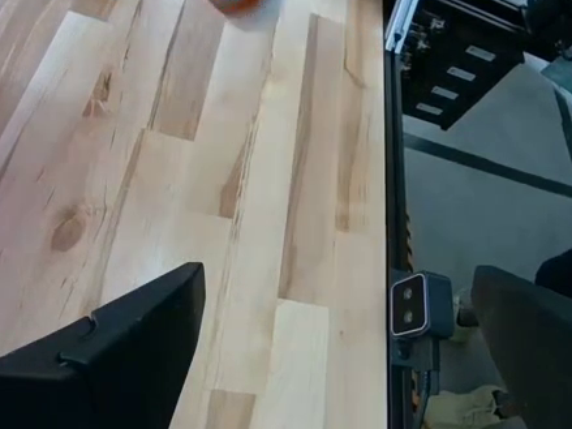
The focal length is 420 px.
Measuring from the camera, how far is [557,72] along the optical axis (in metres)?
2.191

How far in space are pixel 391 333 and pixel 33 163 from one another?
303 mm

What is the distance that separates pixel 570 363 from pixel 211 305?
26.9 cm

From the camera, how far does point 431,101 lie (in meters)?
0.702

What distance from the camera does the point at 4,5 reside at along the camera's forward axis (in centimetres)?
37.4

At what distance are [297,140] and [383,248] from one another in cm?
13.1

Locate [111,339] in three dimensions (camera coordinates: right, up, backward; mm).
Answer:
(-27, -20, -67)

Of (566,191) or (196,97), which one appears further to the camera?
(566,191)

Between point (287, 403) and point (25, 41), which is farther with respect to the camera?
point (25, 41)

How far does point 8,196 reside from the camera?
1.005ft

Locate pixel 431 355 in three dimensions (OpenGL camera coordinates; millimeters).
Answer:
(110, -106, -310)

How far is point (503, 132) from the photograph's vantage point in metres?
1.920

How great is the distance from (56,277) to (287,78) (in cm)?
28.2

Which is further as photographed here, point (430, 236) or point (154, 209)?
point (430, 236)

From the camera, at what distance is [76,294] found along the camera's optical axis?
29.2 centimetres

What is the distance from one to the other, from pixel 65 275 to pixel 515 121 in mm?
2166

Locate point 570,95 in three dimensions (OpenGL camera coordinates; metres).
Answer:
(1.587, 0.662, -2.247)

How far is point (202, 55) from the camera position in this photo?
0.419 meters

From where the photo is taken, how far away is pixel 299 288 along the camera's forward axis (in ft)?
1.120

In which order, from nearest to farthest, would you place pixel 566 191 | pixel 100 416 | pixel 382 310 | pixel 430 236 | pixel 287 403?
pixel 100 416 < pixel 287 403 < pixel 382 310 < pixel 430 236 < pixel 566 191

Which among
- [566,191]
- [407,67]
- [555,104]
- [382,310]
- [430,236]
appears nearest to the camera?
[382,310]

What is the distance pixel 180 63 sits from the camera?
1.332ft

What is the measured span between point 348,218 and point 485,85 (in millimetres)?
423
